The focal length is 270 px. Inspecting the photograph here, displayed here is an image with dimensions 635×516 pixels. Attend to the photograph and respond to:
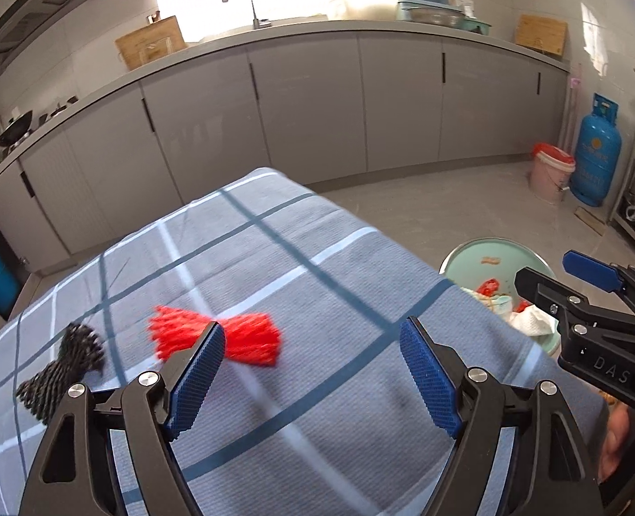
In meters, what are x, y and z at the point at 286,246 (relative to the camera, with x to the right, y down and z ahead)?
(-0.032, -0.012, 0.285)

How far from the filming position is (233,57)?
0.760m

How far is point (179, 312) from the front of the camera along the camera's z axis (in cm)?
19.9

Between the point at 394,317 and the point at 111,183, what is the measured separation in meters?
1.263

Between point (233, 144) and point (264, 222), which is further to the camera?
point (233, 144)

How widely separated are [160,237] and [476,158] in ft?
5.134

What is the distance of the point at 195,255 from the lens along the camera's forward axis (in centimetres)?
29.1

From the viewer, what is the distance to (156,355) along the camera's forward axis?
7.86 inches

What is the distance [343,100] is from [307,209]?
868 millimetres

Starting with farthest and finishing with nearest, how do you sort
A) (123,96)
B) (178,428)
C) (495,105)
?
1. (495,105)
2. (123,96)
3. (178,428)

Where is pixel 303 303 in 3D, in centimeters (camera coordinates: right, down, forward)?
(-1.2, 3.8, 23.1)

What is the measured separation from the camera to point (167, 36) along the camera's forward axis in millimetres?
872

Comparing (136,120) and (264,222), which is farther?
(136,120)

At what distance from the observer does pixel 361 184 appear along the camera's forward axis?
1.284 metres

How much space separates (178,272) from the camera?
0.891 feet

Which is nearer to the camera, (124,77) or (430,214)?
(124,77)

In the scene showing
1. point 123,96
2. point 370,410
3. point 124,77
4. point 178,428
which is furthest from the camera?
point 123,96

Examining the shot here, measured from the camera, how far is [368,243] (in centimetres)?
27.5

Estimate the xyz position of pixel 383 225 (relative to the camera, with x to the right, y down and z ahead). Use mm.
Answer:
(265, -130, 1070)

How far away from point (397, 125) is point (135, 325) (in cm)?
121.5

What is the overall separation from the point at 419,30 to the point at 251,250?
1.154m

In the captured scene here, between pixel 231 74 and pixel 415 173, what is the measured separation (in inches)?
38.57

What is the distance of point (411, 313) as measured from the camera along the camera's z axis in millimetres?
209
